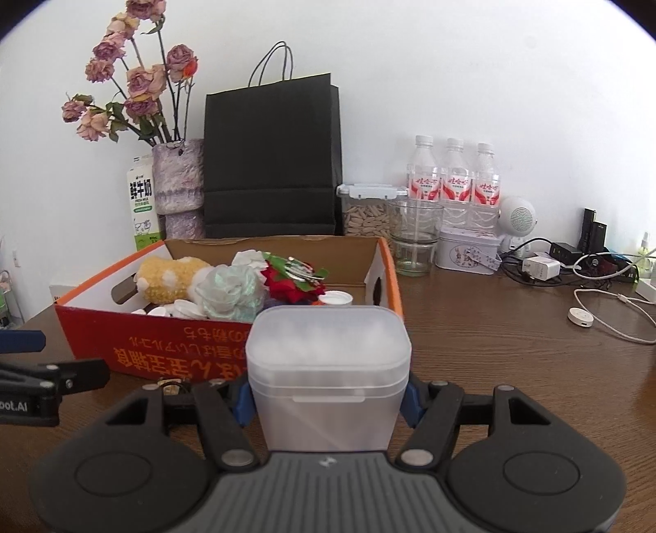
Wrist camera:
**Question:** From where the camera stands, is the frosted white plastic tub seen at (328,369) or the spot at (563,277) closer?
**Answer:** The frosted white plastic tub seen at (328,369).

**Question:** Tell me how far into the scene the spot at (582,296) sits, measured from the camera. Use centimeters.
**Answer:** 37.8 centimeters.

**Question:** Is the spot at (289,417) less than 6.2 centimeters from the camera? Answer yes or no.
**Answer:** No.

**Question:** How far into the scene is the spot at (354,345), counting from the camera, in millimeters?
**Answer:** 101 millimeters.

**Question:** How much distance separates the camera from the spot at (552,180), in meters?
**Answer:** 0.494 meters.

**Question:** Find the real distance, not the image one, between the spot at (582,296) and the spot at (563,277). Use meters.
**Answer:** 0.081 meters.

